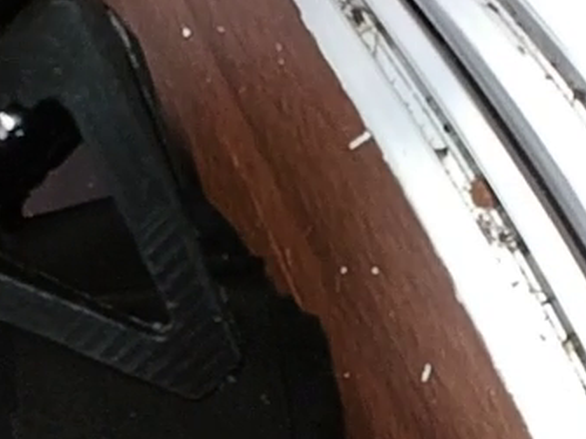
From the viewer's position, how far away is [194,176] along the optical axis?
0.542 feet

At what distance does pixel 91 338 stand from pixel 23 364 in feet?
0.107

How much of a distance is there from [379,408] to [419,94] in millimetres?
77

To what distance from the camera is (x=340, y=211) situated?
14.2 cm

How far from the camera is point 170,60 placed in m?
0.183

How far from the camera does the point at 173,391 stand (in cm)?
11.2

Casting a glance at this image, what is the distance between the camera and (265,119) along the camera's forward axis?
0.522 ft

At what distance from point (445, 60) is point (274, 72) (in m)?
0.048

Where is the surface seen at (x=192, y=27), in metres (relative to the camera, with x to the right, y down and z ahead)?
(-0.033, -0.063, 0.183)

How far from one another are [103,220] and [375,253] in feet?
0.209

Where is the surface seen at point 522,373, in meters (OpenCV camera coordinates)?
(0.049, 0.032, 0.115)

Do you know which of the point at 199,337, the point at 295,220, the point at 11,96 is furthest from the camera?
the point at 295,220

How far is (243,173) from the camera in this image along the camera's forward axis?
0.158m

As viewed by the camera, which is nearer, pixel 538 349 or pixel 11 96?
pixel 11 96

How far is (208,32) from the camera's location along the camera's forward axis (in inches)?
7.03

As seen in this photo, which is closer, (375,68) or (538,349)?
(538,349)

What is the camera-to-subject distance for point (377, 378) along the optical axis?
0.127 meters

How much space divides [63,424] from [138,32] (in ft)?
0.446

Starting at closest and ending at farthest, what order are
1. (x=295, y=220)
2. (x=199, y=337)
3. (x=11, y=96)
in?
(x=11, y=96) → (x=199, y=337) → (x=295, y=220)

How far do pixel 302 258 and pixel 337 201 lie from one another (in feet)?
0.054

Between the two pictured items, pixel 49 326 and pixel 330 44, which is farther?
pixel 330 44

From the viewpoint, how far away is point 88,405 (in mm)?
119

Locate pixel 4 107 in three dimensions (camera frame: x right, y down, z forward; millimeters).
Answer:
(-49, -19, 90)
